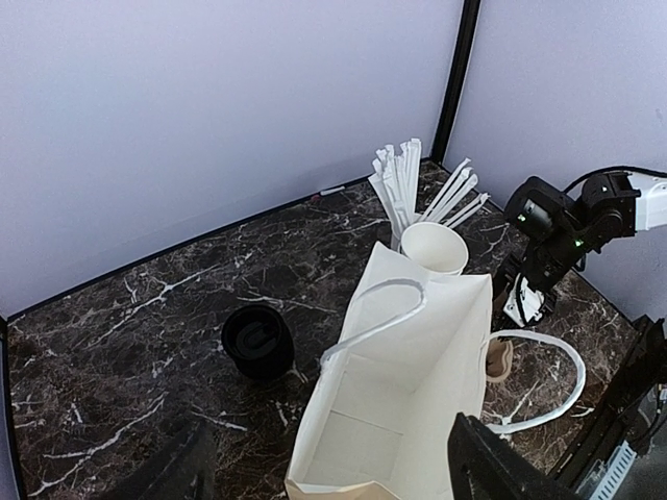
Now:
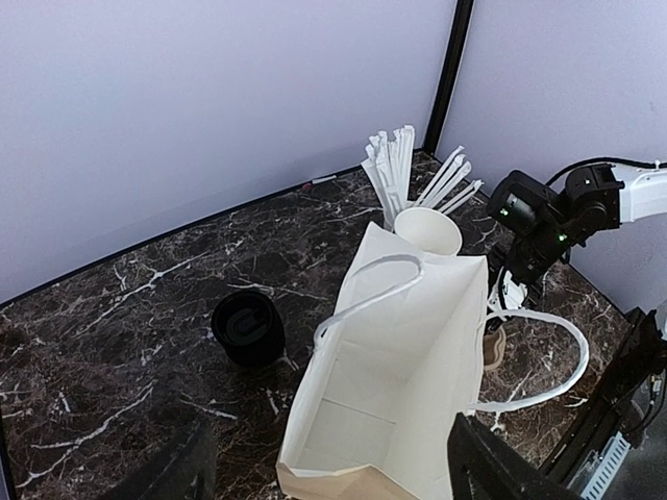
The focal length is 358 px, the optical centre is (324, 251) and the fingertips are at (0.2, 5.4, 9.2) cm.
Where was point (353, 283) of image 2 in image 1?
[359, 305]
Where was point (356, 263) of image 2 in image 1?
[363, 283]
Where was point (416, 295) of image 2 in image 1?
[422, 312]
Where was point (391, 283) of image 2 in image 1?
[393, 312]
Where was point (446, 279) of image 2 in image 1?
[451, 297]
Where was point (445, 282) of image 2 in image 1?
[450, 300]
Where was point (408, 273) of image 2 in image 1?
[411, 299]
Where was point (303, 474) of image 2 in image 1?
[311, 490]
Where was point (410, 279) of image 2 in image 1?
[411, 308]
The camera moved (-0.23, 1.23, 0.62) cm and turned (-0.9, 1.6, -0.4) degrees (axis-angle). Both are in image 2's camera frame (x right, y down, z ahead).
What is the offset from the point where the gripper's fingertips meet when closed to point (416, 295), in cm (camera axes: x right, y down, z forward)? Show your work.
In image 1: (422, 312)
Lens distortion: too large to triangulate
Depth ≈ 33.6 cm
Right of the camera ≈ 8.8 cm
Down from the camera ≈ 4.2 cm
Offset = (right, down, depth) - fingertips = (8.8, 4.2, 33.6) - (0.2, 5.4, 9.2) = (8.6, -1.2, 24.4) cm
Would closing now pinch that exact spot? no
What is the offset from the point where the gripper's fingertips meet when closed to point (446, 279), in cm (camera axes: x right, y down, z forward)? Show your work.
In image 1: (451, 297)
Lens distortion: small
With the camera's turn undone = (451, 297) rotated by (0.9, -1.6, 0.4) degrees = (439, 292)
Disparity in y = 292 - 279 = 13 px
Pixels from centre = 292 - 251 = 41 px
Depth = (focal length · move down - pixels from centre · move ahead) / disparity = (358 · 1.23 - 41 · 0.62) / 13 = (440.34 - 25.42) / 13 = 414.92 / 13 = 31.9 cm
Right of the camera ≈ 11.3 cm
Down from the camera ≈ 2.6 cm
Offset = (right, down, depth) - fingertips = (11.3, 2.6, 31.9) - (0.2, 5.4, 9.2) = (11.1, -2.8, 22.7) cm
Would closing now pinch that exact spot? no
